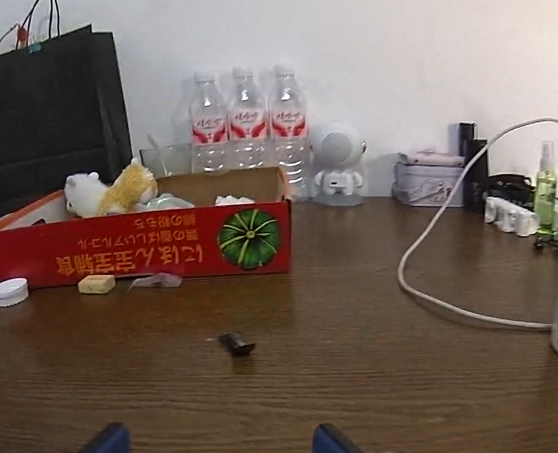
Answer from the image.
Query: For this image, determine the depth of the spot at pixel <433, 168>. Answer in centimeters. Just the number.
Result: 69.8
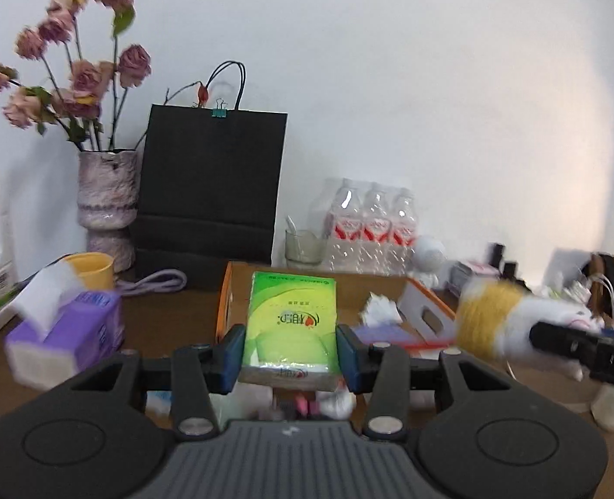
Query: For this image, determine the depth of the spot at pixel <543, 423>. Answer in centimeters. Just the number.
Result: 4.9
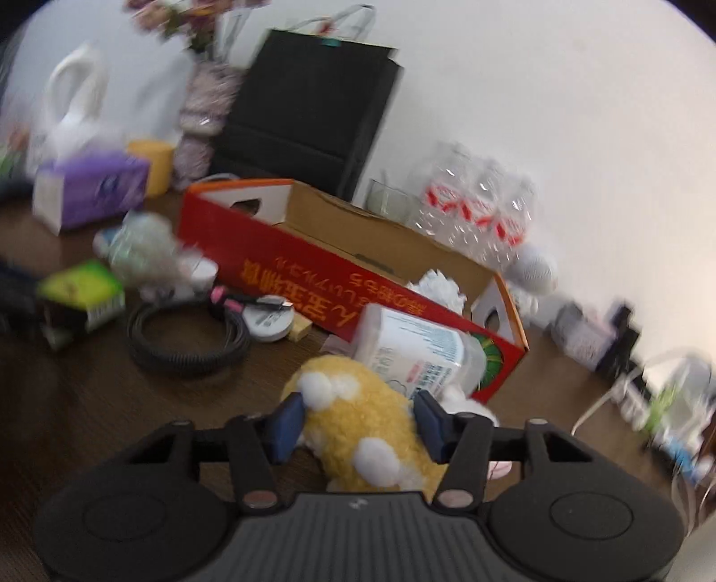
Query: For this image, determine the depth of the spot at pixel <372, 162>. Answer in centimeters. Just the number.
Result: 56.5
